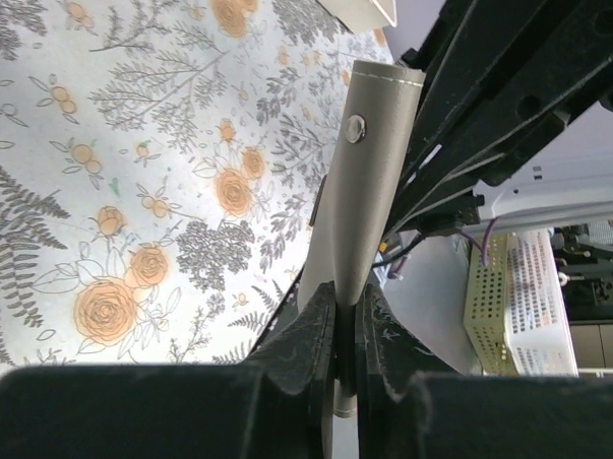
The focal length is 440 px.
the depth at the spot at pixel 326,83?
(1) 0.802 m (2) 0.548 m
(2) 0.548 m
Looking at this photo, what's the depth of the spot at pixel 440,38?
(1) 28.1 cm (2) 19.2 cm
(2) 19.2 cm
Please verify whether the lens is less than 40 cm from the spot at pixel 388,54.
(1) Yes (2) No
(2) No
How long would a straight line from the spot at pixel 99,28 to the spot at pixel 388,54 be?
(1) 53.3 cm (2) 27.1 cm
(1) 53.3 cm
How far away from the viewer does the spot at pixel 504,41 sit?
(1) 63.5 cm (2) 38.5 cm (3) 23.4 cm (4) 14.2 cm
(4) 14.2 cm
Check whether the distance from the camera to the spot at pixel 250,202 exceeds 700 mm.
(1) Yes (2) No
(2) No
